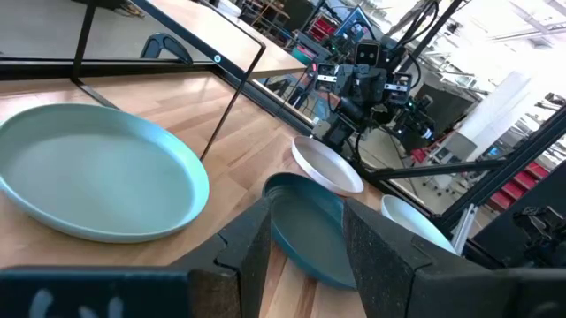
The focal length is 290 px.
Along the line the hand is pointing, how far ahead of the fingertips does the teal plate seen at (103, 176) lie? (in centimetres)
16.4 centimetres
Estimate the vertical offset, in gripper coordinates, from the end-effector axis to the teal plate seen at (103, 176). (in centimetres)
5.5 centimetres down
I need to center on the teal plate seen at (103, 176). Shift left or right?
Left
